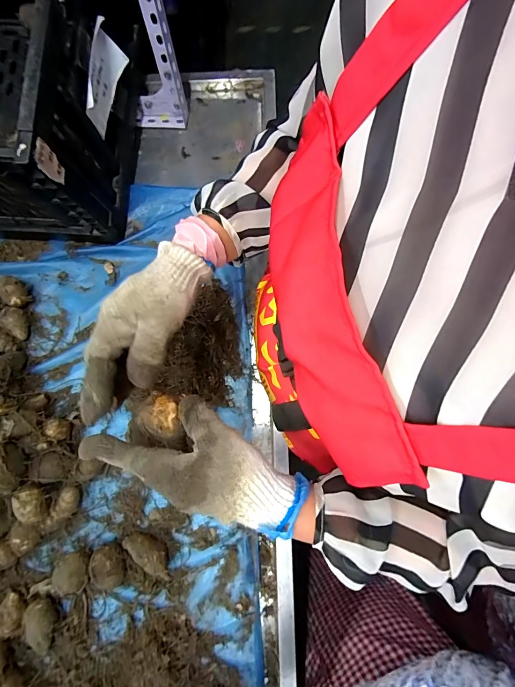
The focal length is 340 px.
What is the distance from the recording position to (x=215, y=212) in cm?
32.7

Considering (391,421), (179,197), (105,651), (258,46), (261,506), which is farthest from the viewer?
(258,46)

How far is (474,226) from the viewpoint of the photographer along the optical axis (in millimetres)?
156

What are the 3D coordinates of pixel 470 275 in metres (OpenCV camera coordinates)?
(0.099, -0.032, 0.161)

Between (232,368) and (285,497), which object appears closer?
(285,497)

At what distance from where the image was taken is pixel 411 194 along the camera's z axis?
0.173 metres

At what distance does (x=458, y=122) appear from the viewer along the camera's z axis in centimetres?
15.3

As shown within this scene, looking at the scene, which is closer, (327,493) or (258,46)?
(327,493)

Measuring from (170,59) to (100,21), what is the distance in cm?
9.7

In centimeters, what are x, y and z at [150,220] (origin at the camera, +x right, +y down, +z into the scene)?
(-17.4, -20.0, 55.2)

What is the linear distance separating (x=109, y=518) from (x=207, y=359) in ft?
0.808

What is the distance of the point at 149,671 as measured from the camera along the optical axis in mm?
406

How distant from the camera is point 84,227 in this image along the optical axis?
49.3cm

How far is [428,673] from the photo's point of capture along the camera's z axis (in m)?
0.298

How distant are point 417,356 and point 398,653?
1.459 ft

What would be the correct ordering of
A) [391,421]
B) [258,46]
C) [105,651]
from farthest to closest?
1. [258,46]
2. [105,651]
3. [391,421]

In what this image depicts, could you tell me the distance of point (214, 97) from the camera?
60.1 centimetres

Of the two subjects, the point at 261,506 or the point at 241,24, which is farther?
the point at 241,24

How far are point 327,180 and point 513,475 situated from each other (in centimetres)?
18.8

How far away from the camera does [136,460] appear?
283mm

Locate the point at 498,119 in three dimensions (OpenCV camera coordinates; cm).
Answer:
(9.9, -9.2, 14.1)

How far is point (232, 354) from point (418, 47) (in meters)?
0.388

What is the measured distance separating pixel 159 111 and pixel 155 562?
68.9 cm
